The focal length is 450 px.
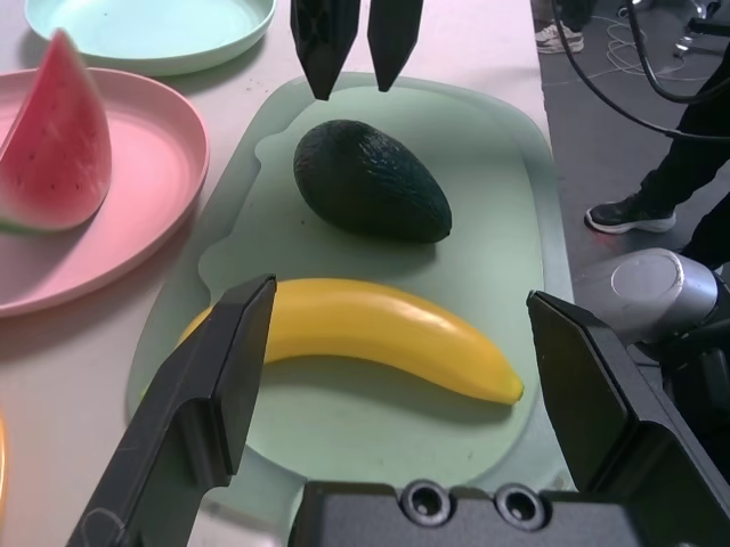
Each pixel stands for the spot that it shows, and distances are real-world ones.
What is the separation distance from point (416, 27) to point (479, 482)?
0.234 m

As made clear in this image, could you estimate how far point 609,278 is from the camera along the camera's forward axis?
0.401 m

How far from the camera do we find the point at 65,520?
0.530 ft

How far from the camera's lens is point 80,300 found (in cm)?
21.5

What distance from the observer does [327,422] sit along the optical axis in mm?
184

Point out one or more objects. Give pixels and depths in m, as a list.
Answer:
- avocado [371, 182]: 0.203 m

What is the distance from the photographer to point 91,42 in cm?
33.7

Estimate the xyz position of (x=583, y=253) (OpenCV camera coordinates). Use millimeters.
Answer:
(600, -62, 1228)

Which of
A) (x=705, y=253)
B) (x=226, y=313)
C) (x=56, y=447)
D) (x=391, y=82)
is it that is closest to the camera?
(x=226, y=313)

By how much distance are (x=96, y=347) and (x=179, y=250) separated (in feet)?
0.200

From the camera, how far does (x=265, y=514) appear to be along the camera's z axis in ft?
0.539

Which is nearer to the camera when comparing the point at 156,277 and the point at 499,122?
the point at 156,277

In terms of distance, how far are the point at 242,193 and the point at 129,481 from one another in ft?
0.690

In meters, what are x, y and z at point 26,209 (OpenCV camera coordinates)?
(-0.146, -0.029, 0.193)

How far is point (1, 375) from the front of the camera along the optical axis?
0.194 m

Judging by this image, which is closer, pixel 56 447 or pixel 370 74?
pixel 56 447

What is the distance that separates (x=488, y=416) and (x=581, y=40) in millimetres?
2193

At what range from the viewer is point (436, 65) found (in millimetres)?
348
